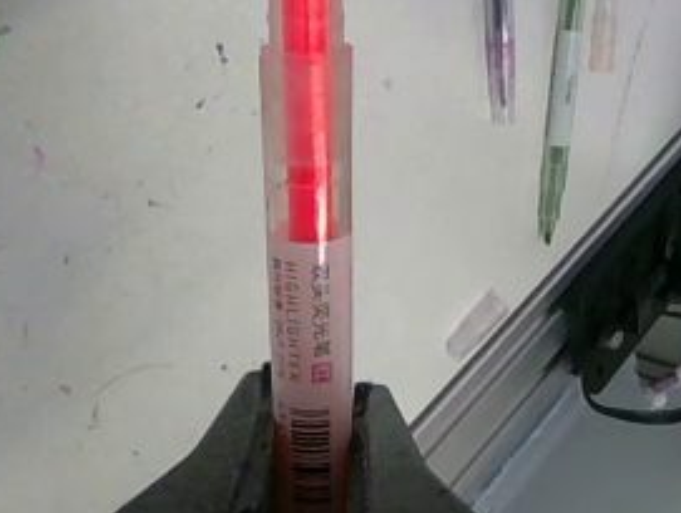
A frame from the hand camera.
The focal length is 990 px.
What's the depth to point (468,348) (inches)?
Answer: 16.5 inches
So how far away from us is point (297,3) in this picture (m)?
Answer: 0.106 metres
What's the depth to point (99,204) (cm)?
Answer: 26.5 centimetres
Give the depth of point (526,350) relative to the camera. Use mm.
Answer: 453 millimetres
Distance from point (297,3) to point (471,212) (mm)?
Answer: 296 millimetres
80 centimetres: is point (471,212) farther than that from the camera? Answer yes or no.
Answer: no
